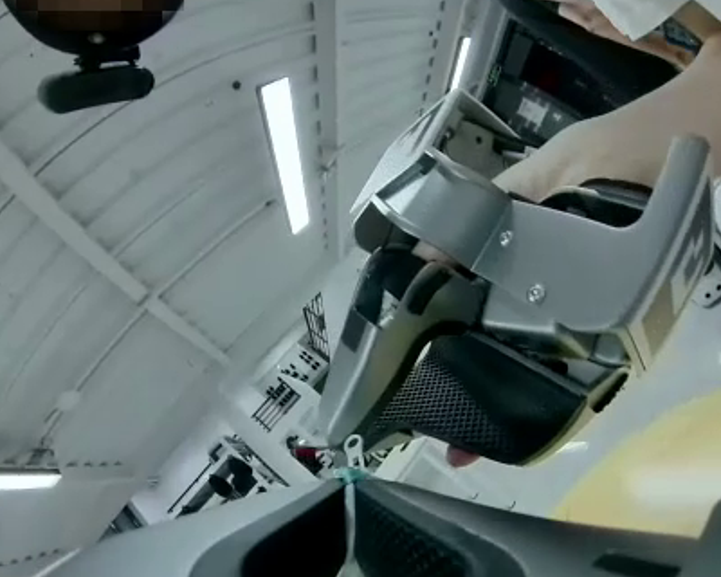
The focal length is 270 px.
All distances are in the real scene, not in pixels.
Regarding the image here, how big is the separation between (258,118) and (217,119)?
0.34 metres

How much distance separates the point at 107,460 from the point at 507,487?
12.569 ft

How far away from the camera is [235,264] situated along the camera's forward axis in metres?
2.46

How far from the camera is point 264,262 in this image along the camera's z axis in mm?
2822

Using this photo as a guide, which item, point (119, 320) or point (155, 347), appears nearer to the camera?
point (119, 320)

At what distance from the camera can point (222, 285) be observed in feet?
8.03

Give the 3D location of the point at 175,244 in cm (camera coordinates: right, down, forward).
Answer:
(-133.2, -37.3, 178.6)

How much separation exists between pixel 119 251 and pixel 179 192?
21.41 inches

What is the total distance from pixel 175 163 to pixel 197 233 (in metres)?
0.58

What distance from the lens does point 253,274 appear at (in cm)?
277.9

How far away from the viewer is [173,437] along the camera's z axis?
7.909 ft

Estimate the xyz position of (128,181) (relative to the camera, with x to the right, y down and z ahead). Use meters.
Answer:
(-1.301, -0.687, 1.277)

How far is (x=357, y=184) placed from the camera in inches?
134.63

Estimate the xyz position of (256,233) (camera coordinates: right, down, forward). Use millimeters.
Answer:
(-956, -537, 2487)

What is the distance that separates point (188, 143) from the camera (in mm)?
1485

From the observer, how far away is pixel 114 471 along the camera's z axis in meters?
1.89

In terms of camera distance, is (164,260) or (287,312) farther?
(287,312)

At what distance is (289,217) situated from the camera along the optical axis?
84.89 inches

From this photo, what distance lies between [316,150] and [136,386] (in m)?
2.80

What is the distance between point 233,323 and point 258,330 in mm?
375
